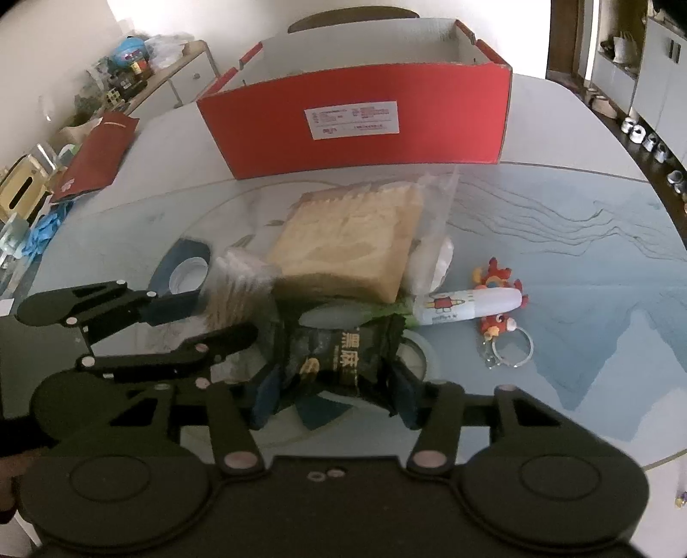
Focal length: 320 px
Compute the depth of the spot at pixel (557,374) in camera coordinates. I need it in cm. The distance from the camera to the spot at pixel (557,374) is 16.5 cm.
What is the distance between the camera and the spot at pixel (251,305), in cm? In this image, the depth of the spot at pixel (251,305) is roughly 18.9 cm.
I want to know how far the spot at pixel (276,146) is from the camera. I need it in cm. The z-distance from the camera to the spot at pixel (276,146) is 28.3 cm.
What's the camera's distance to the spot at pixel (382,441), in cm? From where the picture was taken, the spot at pixel (382,441) is about 17.1 cm away.
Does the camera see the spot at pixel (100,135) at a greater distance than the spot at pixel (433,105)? yep
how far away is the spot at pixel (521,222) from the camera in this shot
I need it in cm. Measured from the camera, the spot at pixel (521,222) is 22.9 cm away.
